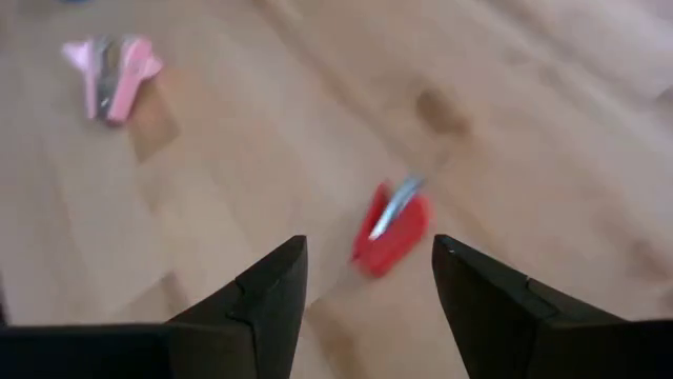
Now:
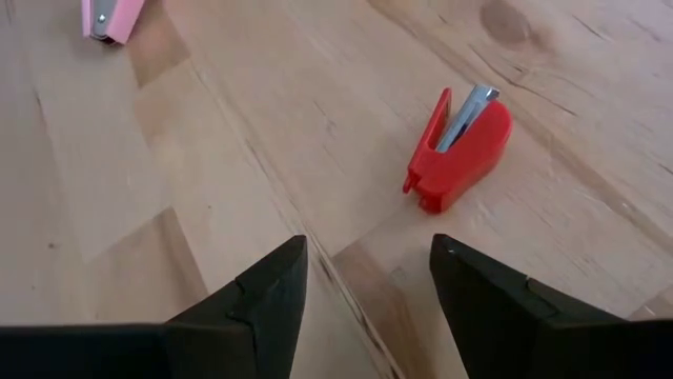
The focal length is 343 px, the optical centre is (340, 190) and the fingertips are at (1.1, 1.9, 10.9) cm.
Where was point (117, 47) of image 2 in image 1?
[118, 125]
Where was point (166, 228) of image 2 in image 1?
[171, 291]
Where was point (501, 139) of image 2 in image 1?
[425, 221]
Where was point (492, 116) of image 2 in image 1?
[415, 206]
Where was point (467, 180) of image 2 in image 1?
[400, 252]
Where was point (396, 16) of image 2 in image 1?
[348, 103]
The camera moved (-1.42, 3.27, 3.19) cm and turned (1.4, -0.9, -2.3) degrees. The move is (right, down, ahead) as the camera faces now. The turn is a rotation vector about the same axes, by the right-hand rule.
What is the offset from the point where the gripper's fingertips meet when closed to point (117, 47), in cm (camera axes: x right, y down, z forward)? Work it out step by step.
Match in image 1: (118, 125)
Lens distortion: small
With the camera's turn undone = (118, 125) rotated by (-1.4, 0.9, 2.3) degrees = (129, 126)
Shift in y = 126 - 47 = 79 px
Pixels from centre = 126 - 190 = -64 px
Depth = (focal length × move down - pixels from centre × move ahead) / shift = (343 × 3.27 - (-64) × 3.19) / 79 = (1121.61 - (-204.16)) / 79 = 1325.77 / 79 = 16.8 cm
Right of the camera ≈ -11.2 cm
Down from the camera ≈ -7.0 cm
Offset = (right, down, depth) - fingertips = (-11.2, -7.0, 16.8) - (1.1, 1.9, 10.9) = (-12.3, -8.9, 5.9) cm
Between the fingers? no
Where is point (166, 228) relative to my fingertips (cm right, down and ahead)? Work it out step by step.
Match in image 1: (171, 291)
Lens distortion: small
With the camera's turn undone = (171, 291) rotated by (-1.4, 0.9, 2.3) degrees = (172, 293)
Shift in y = 293 - 228 = 65 px
Pixels from centre = 293 - 190 = 103 px
Depth = (focal length × move down - pixels from centre × move ahead) / shift = (343 × 3.27 - 103 × 3.19) / 65 = (1121.61 - 328.57) / 65 = 793.04 / 65 = 12.2 cm
Right of the camera = (x - centre x) × depth / focal length = (166 - 340) × 12.2 / 343 = -6.2 cm
Down from the camera = (y - centre y) × depth / focal length = (228 - 190) × 12.2 / 343 = 1.4 cm
Offset = (right, down, depth) - fingertips = (-6.2, 1.4, 12.2) - (1.1, 1.9, 10.9) = (-7.3, -0.5, 1.3) cm
Between the fingers? no
